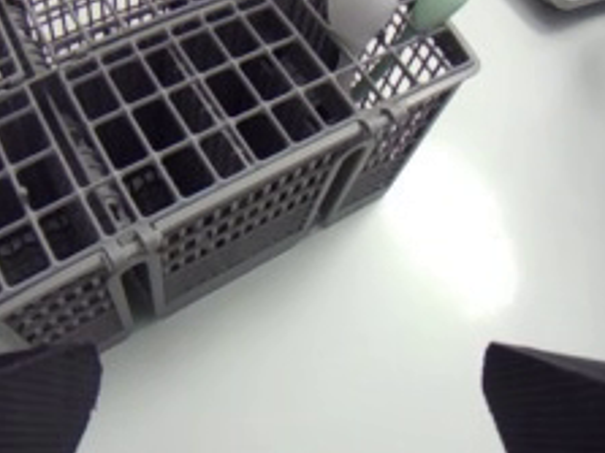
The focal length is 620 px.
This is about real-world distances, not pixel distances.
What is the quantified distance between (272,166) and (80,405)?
125mm

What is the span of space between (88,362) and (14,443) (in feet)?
0.089

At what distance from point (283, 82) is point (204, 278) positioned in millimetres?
104

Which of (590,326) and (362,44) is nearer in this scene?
(362,44)

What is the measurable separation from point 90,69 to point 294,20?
0.283 feet

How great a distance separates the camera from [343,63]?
24.2 centimetres

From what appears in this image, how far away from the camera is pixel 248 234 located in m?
0.264

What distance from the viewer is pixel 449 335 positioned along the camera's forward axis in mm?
321

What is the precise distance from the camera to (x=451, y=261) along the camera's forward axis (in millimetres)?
340

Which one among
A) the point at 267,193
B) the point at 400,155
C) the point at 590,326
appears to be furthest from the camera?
the point at 590,326

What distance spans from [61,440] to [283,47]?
179mm

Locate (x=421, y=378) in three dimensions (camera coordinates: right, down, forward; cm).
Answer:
(6.2, 7.9, 31.0)

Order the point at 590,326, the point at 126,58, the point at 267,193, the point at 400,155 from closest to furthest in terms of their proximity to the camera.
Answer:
the point at 126,58 < the point at 267,193 < the point at 400,155 < the point at 590,326

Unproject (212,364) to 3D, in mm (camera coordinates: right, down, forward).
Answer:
(-43, 68, 293)

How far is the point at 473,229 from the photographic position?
1.149 ft

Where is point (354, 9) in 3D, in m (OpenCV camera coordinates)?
(0.019, -0.081, 0.219)

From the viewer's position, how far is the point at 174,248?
0.746 feet

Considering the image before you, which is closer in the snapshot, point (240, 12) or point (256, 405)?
point (240, 12)

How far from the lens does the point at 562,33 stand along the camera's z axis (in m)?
0.437

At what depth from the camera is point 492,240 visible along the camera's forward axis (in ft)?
1.148

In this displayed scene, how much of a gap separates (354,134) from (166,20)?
8.3 cm

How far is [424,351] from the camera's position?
316 mm

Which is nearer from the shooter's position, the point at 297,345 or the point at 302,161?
the point at 302,161
